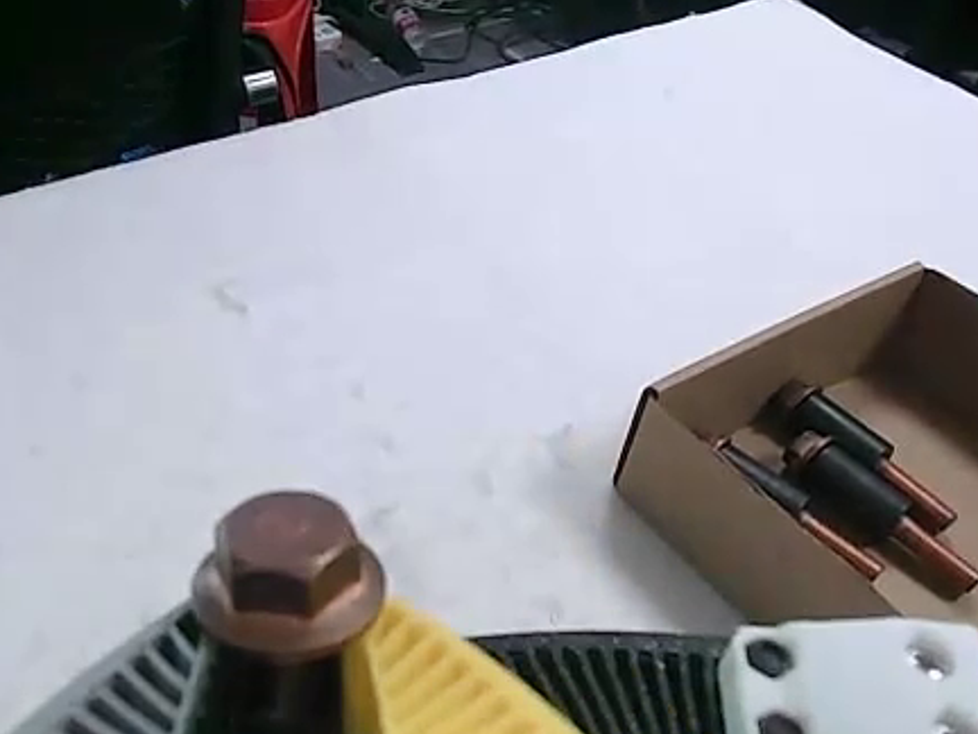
### Check whether the width of the copper hex-head bolt at <288, 585> is under 5 centimetres.
yes

### Checking: how far is the copper hex-head bolt at <288, 585> from my camera right now? Give it in centimeters. A rough figure will do.
11 centimetres

